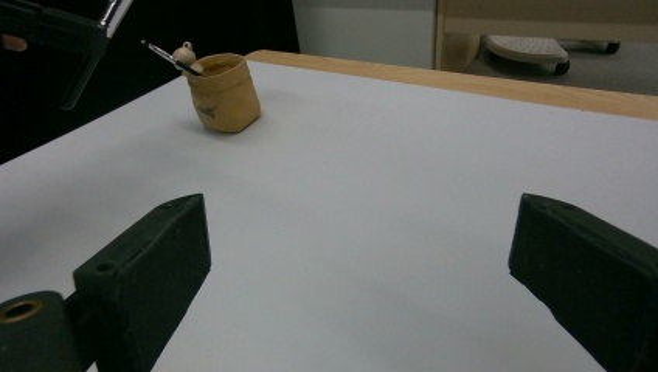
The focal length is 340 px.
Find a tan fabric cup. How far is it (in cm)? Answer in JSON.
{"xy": [225, 98], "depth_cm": 39.5}
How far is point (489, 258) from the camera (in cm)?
23.8
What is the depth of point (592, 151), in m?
0.306
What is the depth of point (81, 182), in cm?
38.9
